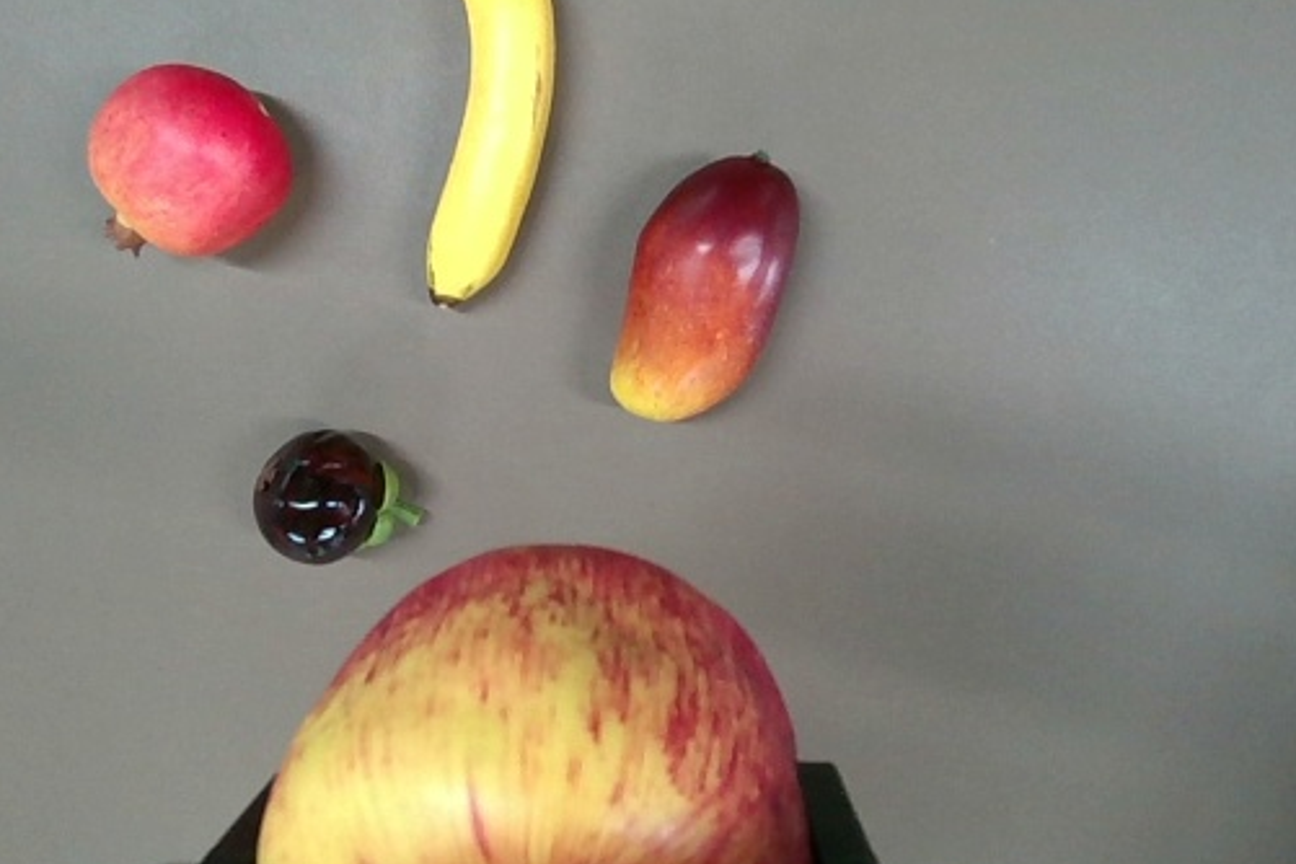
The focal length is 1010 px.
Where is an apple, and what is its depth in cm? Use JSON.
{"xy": [536, 842], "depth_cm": 10.5}
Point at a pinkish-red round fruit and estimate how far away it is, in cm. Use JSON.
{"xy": [190, 156], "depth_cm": 40.6}
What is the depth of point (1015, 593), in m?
0.499
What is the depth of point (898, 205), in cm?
46.2
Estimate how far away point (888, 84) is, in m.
0.450
